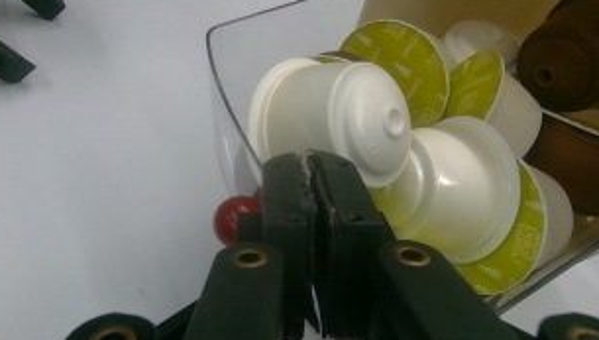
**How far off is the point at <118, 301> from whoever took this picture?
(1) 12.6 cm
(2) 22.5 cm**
(2) 22.5 cm

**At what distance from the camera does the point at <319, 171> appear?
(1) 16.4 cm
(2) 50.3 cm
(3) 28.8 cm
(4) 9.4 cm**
(4) 9.4 cm

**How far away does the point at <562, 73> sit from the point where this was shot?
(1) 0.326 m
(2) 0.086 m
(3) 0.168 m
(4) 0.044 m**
(3) 0.168 m

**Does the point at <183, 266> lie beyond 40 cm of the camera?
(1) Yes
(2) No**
(2) No

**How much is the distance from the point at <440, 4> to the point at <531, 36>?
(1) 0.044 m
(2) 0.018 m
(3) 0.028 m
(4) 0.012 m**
(1) 0.044 m

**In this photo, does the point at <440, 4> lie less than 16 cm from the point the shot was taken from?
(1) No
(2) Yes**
(1) No

